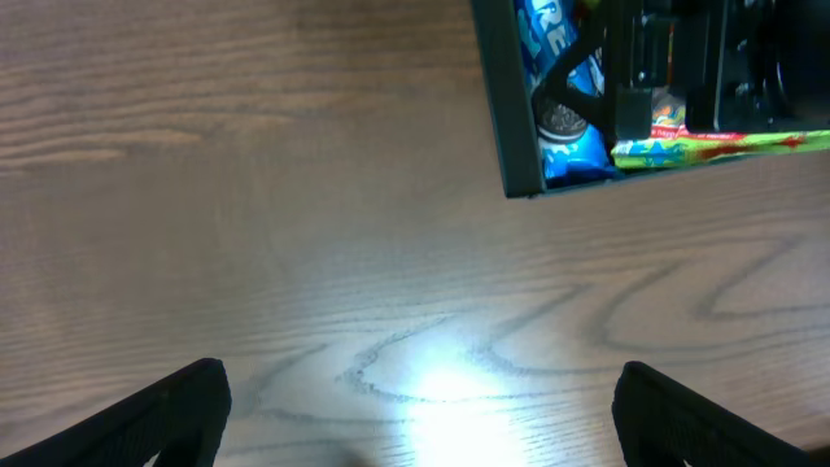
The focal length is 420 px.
pointing at the Oreo packet at (572, 144): required horizontal and vertical move
Roughly is fine. Just 10 centimetres right and 1 centimetre up.
Tell me whether the jaws would still fall short of the Oreo packet at (572, 144) once pushed 10 centimetres along their axis. Yep.
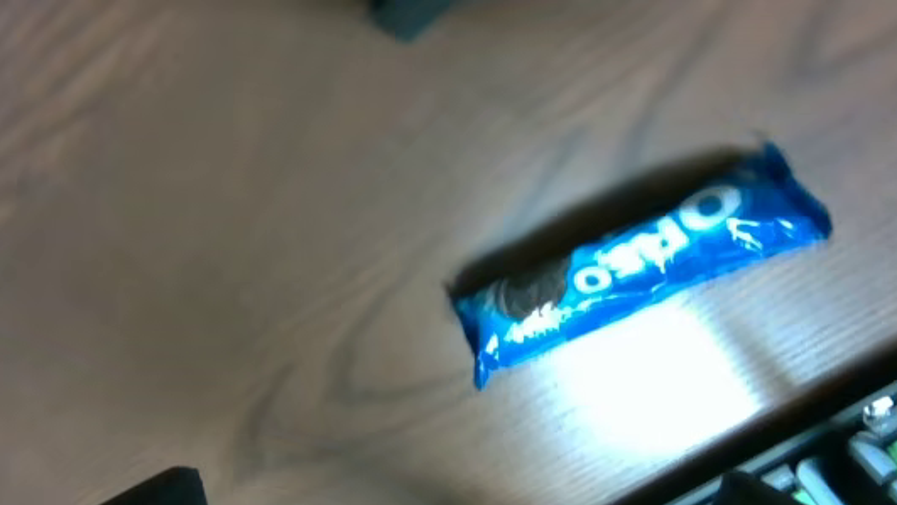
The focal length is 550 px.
Tell me whether the jaws would still fall short of the Oreo packet at (750, 217) once pushed 8.6 centimetres along their axis. Yep.
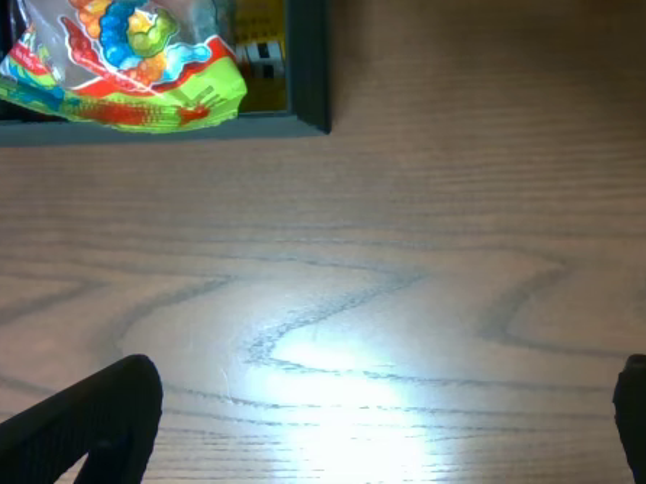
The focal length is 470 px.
Tell me whether the jaws would still fall short of the Haribo bag at (120, 61) once pushed 24 centimetres along their axis. Nope.
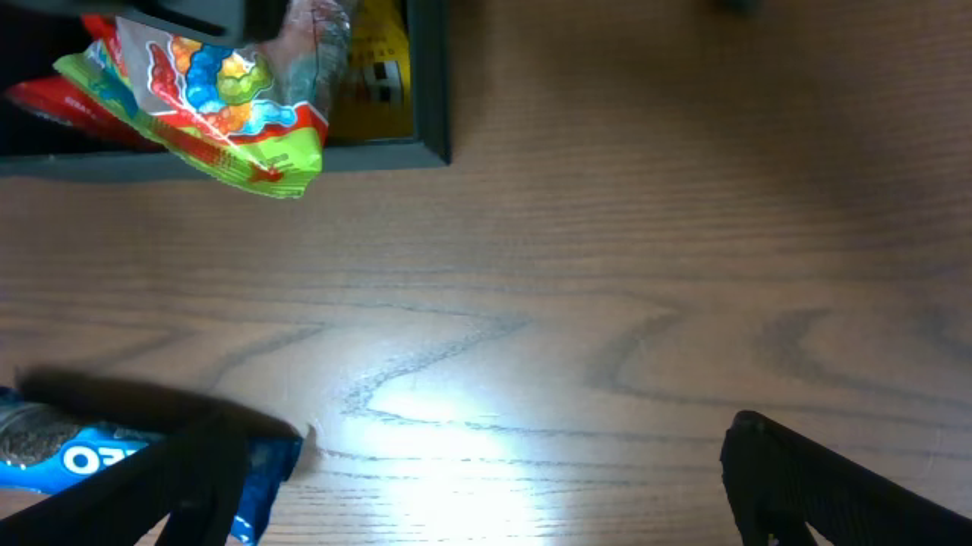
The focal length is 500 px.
Tell me whether the jaws would still fall short of the Oreo packet at (58, 448) once pushed 20 centimetres along their axis. Nope.
